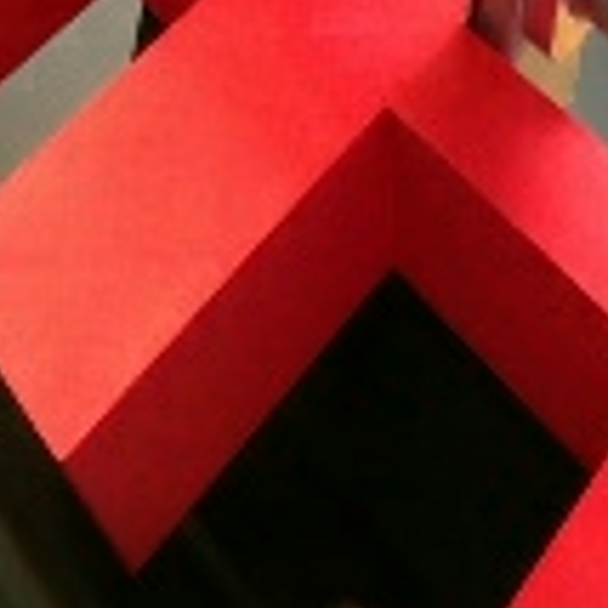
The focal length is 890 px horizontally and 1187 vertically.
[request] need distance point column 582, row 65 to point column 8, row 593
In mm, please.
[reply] The Euclidean distance from point column 582, row 65 to point column 8, row 593 measures 408 mm.
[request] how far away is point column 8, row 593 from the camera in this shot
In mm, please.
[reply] Point column 8, row 593 appears at a camera distance of 89 mm.
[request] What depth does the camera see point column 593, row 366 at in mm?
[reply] Point column 593, row 366 sits 107 mm from the camera.
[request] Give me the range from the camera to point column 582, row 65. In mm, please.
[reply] The z-distance from the camera to point column 582, row 65 is 442 mm.
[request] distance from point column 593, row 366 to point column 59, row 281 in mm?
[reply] Straight-line distance, point column 593, row 366 to point column 59, row 281: 65 mm.
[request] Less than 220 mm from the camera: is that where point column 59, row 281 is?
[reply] yes
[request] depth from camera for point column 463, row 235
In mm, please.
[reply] The distance between the lens and point column 463, row 235 is 116 mm.
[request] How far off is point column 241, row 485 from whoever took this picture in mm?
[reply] The scene depth at point column 241, row 485 is 158 mm.
